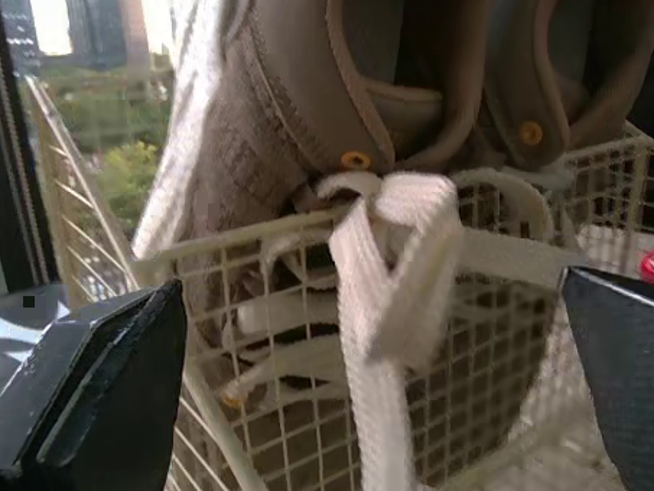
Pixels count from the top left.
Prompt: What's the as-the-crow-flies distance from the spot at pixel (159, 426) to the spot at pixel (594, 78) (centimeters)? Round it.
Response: About 20 cm.

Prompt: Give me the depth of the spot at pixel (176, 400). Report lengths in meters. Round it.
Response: About 0.09 m.

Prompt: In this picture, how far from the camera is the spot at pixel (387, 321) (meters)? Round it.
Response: About 0.10 m.

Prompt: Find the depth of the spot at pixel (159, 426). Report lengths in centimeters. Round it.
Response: About 8 cm.

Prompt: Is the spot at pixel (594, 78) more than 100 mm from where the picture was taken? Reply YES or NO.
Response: YES.

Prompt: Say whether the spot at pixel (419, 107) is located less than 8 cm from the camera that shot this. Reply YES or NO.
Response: NO.

